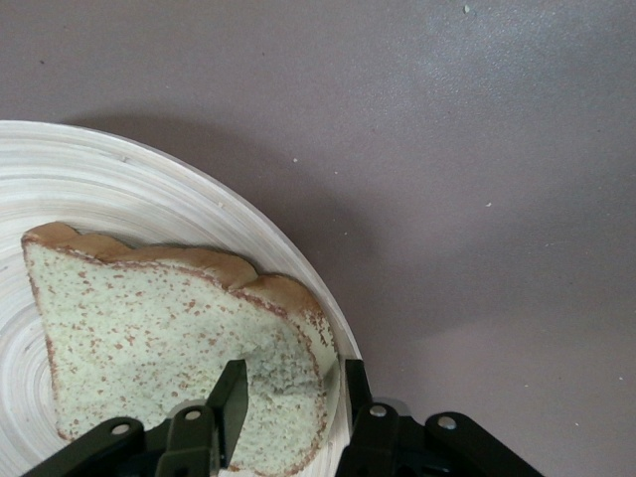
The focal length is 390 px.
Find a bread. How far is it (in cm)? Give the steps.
Pixel: (146, 323)
Edge pixels: (44, 327), (338, 381)
Size in pixels = sqrt((338 - 44)**2 + (381 - 327)**2) = 299 px
Actual size ~ 13.2 cm
Depth = focal length * actual size / size in pixels = 390 * 13.2 / 299 = 17.2 cm
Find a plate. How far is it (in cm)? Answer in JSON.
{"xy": [89, 179], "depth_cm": 15.8}
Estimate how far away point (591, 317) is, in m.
0.18
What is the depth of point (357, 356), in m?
0.16
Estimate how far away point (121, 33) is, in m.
0.17
